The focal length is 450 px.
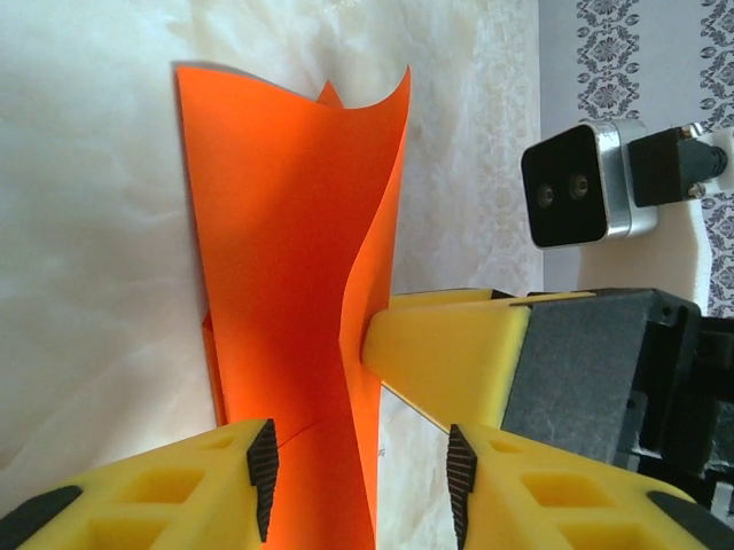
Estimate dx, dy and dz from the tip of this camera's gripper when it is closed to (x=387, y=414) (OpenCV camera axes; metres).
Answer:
(0.011, 0.025, 0.104)

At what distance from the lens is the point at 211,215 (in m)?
0.114

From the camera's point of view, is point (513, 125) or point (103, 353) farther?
point (513, 125)

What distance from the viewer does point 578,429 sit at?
10.5cm

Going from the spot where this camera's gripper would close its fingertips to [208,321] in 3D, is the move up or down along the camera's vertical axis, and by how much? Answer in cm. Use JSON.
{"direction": "up", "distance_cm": 2.3}

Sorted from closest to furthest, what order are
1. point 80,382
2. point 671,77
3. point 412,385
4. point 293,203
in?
point 80,382 < point 412,385 < point 293,203 < point 671,77

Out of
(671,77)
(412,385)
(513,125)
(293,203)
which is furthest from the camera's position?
(671,77)

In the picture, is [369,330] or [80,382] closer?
[80,382]

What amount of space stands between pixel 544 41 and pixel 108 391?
0.703 m

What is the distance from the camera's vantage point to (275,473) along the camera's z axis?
9.4cm

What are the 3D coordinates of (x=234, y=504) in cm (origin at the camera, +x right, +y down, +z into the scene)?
(-1.9, 3.3, 6.6)

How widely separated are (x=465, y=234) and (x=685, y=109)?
0.450 meters

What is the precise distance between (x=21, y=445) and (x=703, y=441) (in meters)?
0.150

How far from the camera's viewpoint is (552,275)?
2.032 feet

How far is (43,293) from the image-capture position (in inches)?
3.23

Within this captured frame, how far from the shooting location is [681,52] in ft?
1.782

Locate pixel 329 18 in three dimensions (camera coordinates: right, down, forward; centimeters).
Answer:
(-1.1, -9.4, 16.1)

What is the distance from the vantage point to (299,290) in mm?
139

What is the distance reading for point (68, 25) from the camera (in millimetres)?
86

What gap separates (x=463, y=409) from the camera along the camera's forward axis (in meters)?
0.101

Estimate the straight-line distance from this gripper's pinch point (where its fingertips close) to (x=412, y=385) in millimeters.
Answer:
22

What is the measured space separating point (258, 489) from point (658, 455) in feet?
0.346

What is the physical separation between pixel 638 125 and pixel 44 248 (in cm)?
17.0

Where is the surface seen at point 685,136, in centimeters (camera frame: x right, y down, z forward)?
(10.2, -4.5, 14.0)

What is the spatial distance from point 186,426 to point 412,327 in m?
0.060

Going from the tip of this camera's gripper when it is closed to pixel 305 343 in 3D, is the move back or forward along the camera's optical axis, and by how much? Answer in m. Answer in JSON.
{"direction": "forward", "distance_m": 0.047}

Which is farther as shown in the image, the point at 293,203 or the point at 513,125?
the point at 513,125
